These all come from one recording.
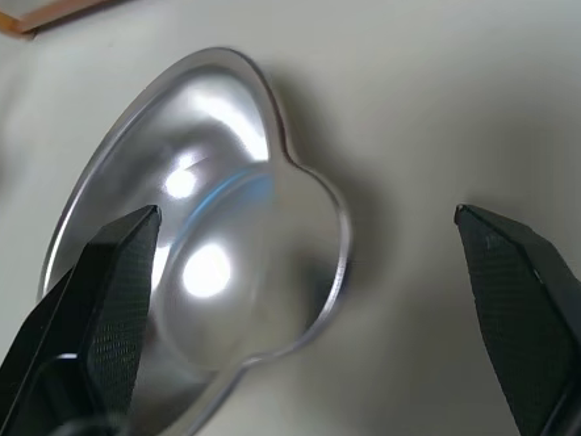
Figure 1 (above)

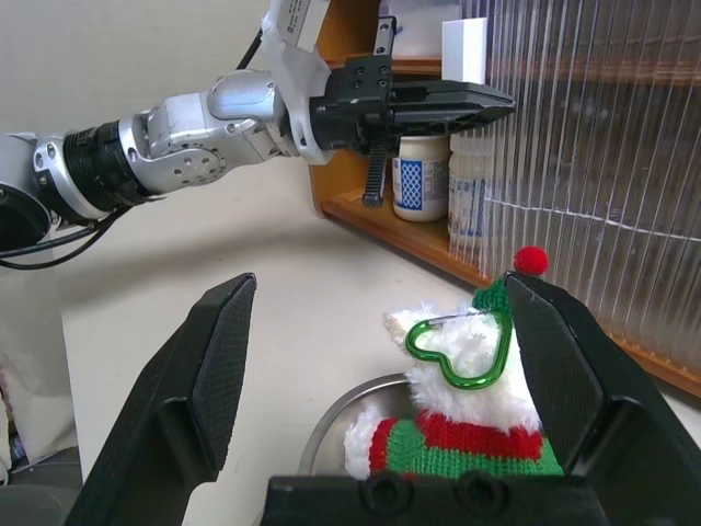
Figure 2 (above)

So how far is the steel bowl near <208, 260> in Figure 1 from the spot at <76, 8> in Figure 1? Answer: 22.9 cm.
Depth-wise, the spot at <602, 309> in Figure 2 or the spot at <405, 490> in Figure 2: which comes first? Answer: The spot at <405, 490> in Figure 2.
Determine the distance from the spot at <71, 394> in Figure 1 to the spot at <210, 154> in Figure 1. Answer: 13.2 cm.
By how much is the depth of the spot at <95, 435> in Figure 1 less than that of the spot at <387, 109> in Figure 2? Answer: 17.0 cm.
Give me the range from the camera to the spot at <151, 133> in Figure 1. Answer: 20.1 cm.
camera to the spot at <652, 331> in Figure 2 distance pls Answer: 24.6 cm.
